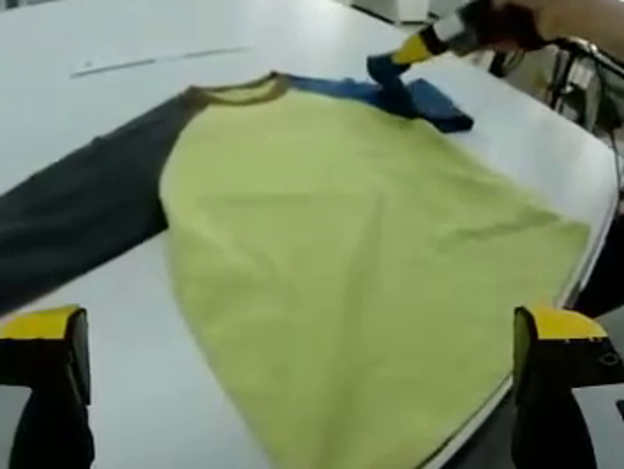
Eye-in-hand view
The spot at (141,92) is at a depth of 40.4 cm.
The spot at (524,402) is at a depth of 7.8 cm.
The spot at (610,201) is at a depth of 40.0 cm.
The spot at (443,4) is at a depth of 414.9 cm.
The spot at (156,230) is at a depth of 26.7 cm.
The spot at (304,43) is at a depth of 60.9 cm.
